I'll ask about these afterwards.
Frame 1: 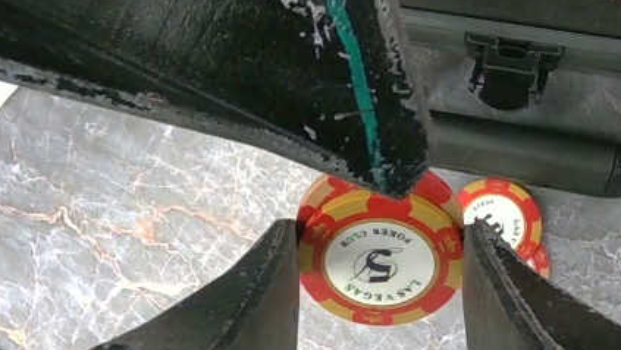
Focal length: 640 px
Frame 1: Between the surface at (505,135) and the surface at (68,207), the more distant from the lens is the surface at (68,207).
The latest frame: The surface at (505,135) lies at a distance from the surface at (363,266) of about 4.6 inches.
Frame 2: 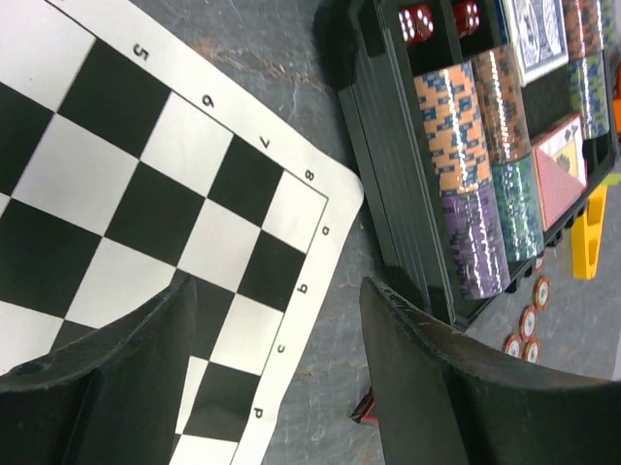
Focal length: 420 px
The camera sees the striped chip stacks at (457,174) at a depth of 9.3 inches.
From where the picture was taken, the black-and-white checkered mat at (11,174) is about 5.9 inches away.
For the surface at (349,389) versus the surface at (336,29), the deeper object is the surface at (349,389).
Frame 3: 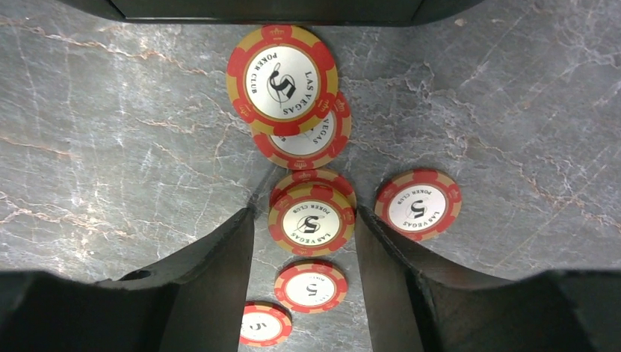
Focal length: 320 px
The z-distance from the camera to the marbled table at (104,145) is 5.2 inches.
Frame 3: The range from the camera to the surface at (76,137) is 5.2 inches.
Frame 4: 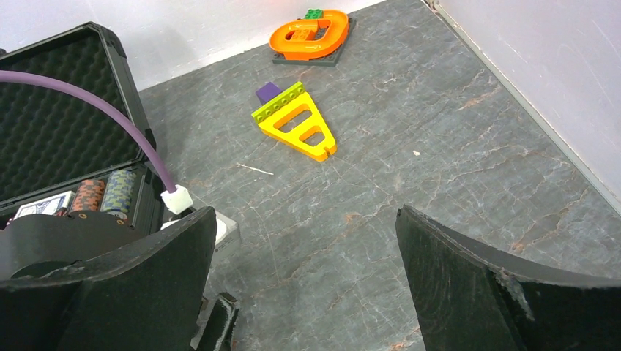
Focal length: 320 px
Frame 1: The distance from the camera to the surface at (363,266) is 5.9 inches.
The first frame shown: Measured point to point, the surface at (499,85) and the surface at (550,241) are 3.1 inches apart.
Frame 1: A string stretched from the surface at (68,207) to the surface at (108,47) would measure 9.9 inches.
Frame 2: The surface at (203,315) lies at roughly 8.1 inches from the camera.
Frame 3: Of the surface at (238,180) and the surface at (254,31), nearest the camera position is the surface at (254,31).
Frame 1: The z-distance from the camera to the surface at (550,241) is 10.2 inches.
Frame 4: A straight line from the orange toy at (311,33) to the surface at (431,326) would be 22.9 inches long.
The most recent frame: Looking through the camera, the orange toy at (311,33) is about 23.3 inches away.
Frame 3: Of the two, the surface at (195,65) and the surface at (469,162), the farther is the surface at (469,162).
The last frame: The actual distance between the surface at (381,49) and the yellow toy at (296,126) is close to 8.3 inches.
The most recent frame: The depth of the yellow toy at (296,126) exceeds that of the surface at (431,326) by 15.4 inches.
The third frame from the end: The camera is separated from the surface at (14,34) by 5.8 inches.
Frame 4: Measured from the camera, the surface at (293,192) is 17.1 inches away.
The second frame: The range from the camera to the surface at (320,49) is 9.8 inches.
